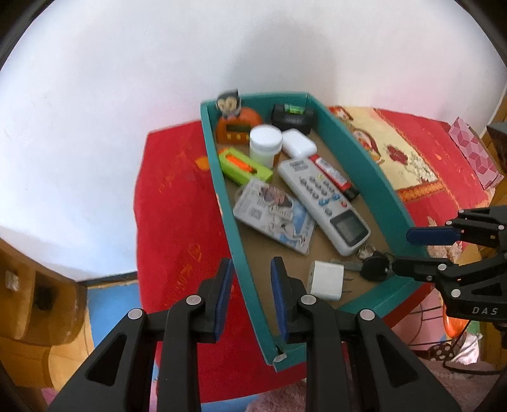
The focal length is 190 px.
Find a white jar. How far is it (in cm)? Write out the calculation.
Location: (265, 136)
Edges: (249, 144), (281, 147)
Size in pixels = √((281 - 249)² + (147 - 144)²) = 32 px
Actual size ≈ 3.9 cm
Depth = focal length × actual size / size in pixels = 190 × 3.9 / 32 = 23.2 cm
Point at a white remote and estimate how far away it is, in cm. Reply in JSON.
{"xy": [328, 206], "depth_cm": 19.9}
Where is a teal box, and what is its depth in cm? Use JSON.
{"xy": [393, 219], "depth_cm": 18.0}
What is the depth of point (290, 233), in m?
0.193
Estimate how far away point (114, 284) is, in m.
0.791
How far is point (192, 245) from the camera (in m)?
0.194
